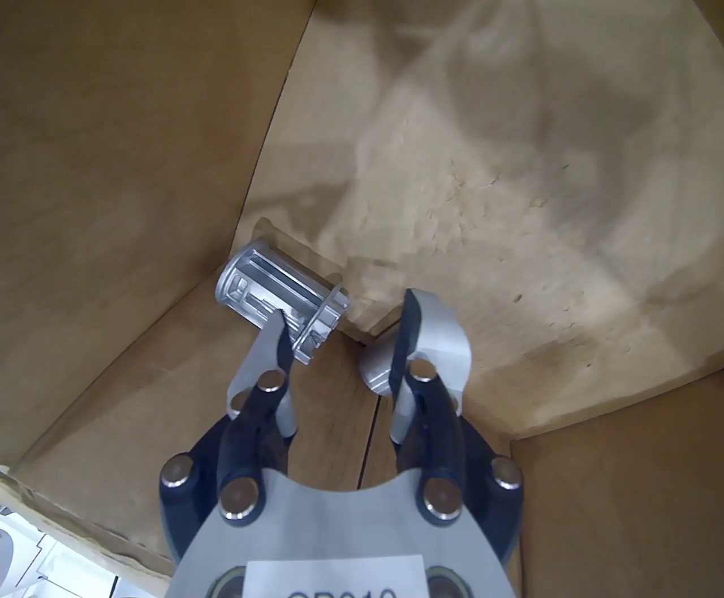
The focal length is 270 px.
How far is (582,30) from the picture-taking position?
0.080 meters

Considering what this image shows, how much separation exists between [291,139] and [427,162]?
0.216ft

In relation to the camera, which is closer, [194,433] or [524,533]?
[194,433]

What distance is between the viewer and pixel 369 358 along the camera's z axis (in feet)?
0.632

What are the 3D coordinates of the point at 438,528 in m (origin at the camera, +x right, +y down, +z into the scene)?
(0.017, 0.046, 0.055)

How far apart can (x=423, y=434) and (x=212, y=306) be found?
0.147 metres

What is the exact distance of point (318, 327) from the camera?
0.144m

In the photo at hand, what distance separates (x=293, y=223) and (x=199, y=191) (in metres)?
0.055

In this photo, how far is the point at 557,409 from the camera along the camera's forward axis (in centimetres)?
20.2

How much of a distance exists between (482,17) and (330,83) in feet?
0.198

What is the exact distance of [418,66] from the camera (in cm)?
9.9

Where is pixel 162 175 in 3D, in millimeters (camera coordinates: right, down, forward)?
(-63, -40, 85)

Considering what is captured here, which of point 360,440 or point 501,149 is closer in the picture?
point 501,149

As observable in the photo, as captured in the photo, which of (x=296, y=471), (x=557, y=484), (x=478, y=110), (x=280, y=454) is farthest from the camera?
(x=557, y=484)

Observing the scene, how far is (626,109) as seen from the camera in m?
0.090

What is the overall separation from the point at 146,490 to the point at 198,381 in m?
0.049

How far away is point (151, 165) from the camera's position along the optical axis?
0.078 m

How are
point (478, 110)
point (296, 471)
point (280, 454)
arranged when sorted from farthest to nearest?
point (296, 471), point (478, 110), point (280, 454)

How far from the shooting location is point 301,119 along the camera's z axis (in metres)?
0.122

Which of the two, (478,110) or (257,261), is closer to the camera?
(478,110)

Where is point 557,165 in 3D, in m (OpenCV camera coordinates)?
(0.084, -0.056, 0.108)

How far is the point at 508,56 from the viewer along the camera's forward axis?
9.0cm

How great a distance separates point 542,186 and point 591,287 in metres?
0.064
